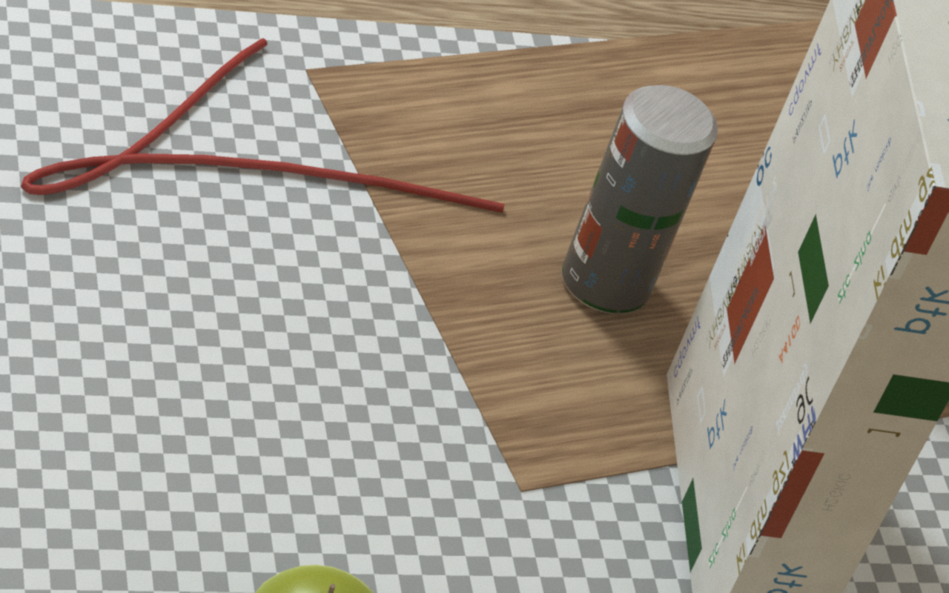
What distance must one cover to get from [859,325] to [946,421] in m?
0.347

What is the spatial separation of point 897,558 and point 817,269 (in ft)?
0.799

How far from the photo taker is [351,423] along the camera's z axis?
4.668ft

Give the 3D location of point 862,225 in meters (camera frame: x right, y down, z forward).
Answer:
(0.175, -0.032, 1.220)

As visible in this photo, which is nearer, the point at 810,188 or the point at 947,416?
the point at 810,188

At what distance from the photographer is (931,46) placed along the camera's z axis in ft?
3.961

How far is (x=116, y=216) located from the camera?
148.6 cm

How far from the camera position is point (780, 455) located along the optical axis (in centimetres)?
128.8

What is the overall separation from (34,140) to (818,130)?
0.462m

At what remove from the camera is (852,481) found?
4.188 ft

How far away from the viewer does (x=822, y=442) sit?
1255 millimetres

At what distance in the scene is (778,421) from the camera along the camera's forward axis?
4.261ft

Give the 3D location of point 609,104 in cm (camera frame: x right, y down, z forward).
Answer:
(8.3, -11.7, 165.3)

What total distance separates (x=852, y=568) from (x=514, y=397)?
0.228 metres

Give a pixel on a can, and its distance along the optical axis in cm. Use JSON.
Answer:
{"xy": [638, 199], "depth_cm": 145.8}

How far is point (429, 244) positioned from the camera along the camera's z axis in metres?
1.529

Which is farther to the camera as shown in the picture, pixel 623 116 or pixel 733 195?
pixel 733 195
